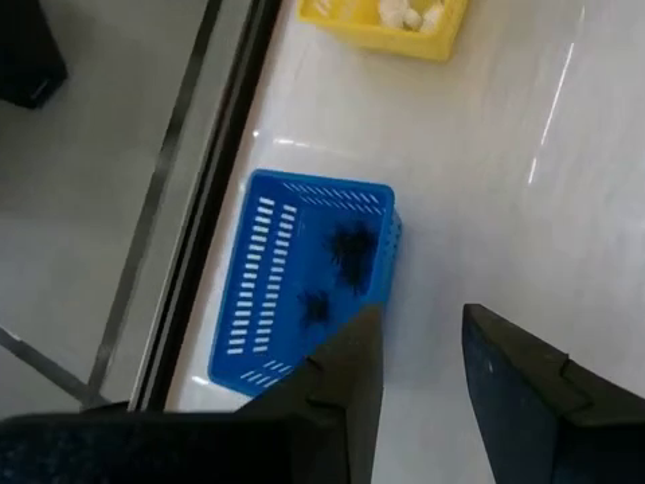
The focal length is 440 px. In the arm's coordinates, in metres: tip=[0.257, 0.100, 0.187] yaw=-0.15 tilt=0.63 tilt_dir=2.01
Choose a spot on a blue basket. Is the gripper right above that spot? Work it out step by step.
Blue basket: at (303, 289)
Spot straight below the gripper: (511, 320)
Offset right in the image ≈ -0.156 m
Offset up in the image ≈ 0.024 m
Image right, in the arm's axes = (cos(yaw), sin(yaw)) = (cos(-0.15), sin(-0.15)) = (0.989, -0.149)
Image up, in the arm's axes = (-sin(yaw), cos(yaw)) = (0.149, 0.989)
Move = offset right × image right + offset up × image up = -0.156 × (0.989, -0.149) + 0.024 × (0.149, 0.989) = (-0.151, 0.047) m
Goal = tip + move = (0.257, 0.100) + (-0.151, 0.047) = (0.106, 0.147) m
Distance to move = √((-0.151)² + 0.047²) = 0.158 m
Lined up (within 0.02 m)? 0.158 ≥ 0.02, so no
